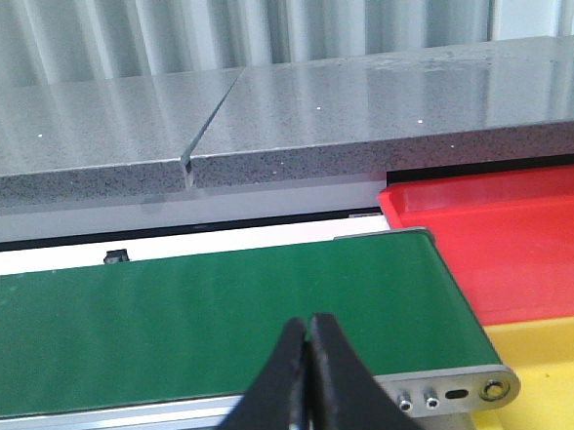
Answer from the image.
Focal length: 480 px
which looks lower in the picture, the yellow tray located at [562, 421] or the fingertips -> The yellow tray located at [562, 421].
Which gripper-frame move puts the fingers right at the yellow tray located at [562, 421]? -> Right: 0.153 m, down: 0.146 m, forward: 0.137 m.
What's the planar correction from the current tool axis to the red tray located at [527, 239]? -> Right: 0.218 m, down: 0.115 m.
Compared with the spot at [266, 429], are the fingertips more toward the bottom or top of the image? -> Top.
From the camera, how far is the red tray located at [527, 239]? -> About 0.486 m.
